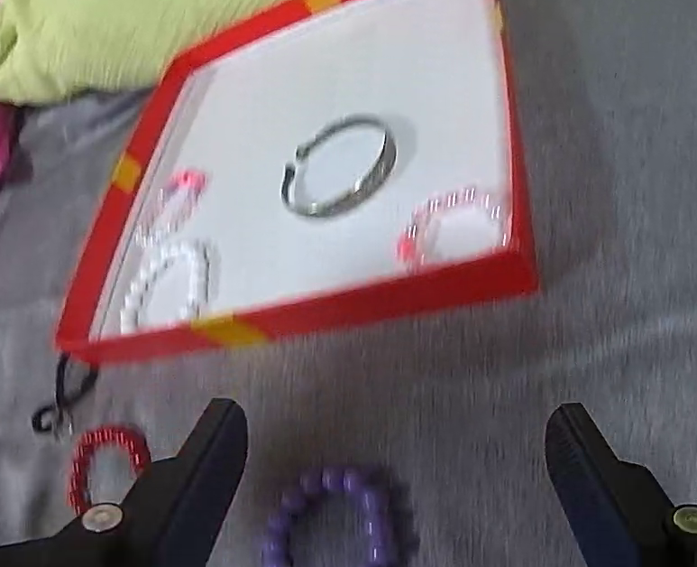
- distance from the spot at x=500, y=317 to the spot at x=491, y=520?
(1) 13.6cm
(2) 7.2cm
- 2
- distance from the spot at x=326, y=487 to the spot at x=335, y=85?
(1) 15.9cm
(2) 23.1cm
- 2
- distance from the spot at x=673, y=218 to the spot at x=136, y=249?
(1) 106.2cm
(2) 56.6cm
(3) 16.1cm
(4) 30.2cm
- 4
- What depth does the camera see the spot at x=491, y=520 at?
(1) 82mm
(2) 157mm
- 2
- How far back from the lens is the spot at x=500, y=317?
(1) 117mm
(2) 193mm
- 2
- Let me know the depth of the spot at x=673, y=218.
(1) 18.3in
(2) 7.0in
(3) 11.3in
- 2
